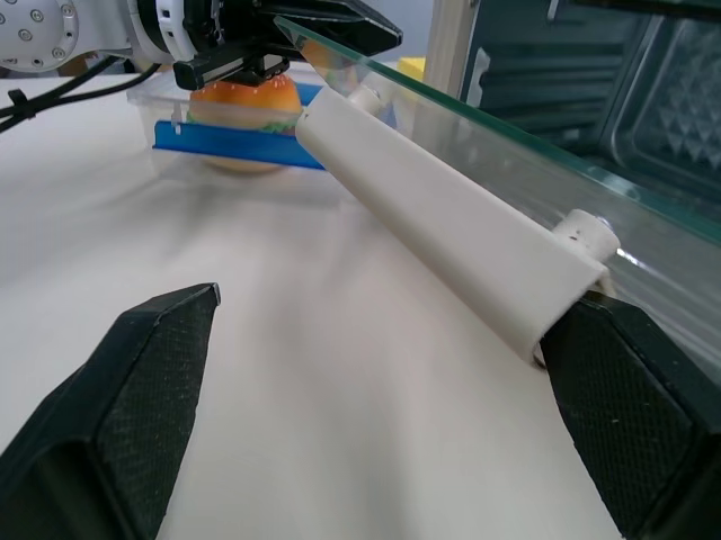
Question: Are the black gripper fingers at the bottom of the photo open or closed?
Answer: Open

Question: Depth comparison between the spot at (x=394, y=484) and the spot at (x=451, y=249): which is farther?
Answer: The spot at (x=394, y=484) is deeper.

Question: How far away from the viewer does the spot at (x=203, y=115) sit?
Answer: Somewhere near 319 millimeters.

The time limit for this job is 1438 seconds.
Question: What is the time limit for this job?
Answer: 1438 seconds

Question: Say how much deeper the toy hamburger near (x=243, y=108) sits than the spot at (x=381, y=422).
Answer: It's 119 millimeters deeper.

Question: In this picture, how far from the camera is the spot at (x=482, y=258)?
Answer: 93 millimeters from the camera.

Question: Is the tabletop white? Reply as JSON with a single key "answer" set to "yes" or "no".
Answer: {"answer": "yes"}

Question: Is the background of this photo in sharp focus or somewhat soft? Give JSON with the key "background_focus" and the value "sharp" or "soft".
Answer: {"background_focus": "soft"}

